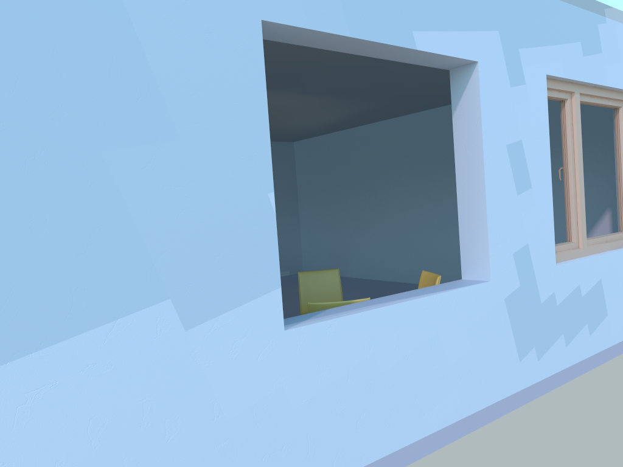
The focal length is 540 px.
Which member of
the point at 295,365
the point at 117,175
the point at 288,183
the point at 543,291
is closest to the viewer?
the point at 117,175

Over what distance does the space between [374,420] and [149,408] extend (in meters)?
1.12

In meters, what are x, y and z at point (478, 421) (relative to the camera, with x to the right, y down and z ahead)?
(0.94, 1.06, 3.05)

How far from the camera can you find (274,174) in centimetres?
995

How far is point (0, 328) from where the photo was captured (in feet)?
5.21

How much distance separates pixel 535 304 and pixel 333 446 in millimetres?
1768

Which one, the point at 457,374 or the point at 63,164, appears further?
the point at 457,374

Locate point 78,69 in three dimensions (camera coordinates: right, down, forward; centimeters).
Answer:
(-75, -53, 173)

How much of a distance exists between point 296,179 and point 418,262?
3359 millimetres

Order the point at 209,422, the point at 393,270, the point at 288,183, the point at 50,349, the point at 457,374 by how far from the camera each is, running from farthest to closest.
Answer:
the point at 288,183, the point at 393,270, the point at 457,374, the point at 209,422, the point at 50,349

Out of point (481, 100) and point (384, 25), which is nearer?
point (384, 25)

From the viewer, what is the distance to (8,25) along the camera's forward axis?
161cm

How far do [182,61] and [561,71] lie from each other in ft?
9.20

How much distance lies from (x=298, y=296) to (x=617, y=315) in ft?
13.9

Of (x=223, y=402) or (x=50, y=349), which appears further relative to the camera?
(x=223, y=402)

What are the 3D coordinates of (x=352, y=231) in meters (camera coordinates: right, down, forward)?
(0.69, -0.03, 9.04)

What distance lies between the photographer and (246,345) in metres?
2.11

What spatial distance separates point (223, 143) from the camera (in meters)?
2.05

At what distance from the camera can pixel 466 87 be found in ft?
10.3

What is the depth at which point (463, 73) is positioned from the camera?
10.4 feet

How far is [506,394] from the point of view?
3225mm

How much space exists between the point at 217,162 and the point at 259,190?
21 centimetres

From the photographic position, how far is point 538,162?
3478 millimetres
